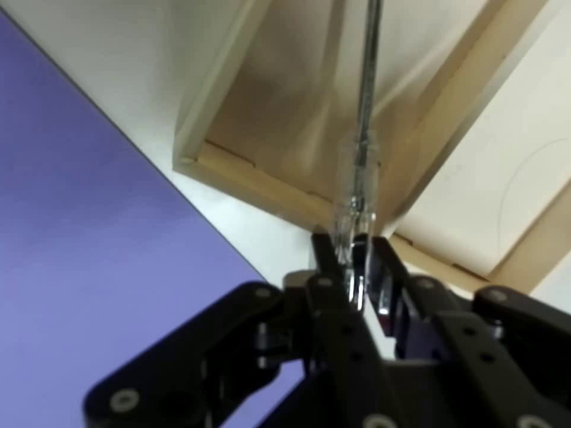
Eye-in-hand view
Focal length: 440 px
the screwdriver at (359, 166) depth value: 15.9 cm
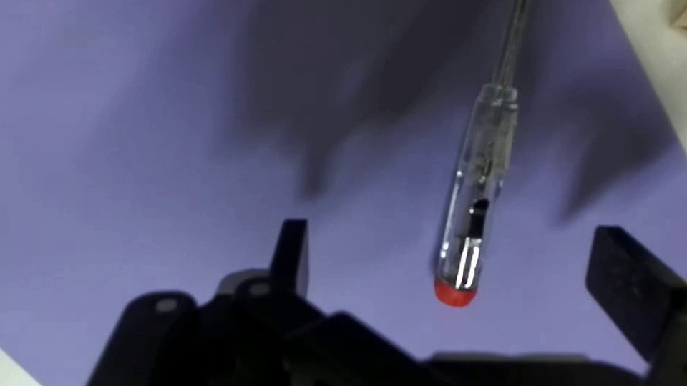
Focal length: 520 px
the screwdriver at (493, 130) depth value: 17.1 cm
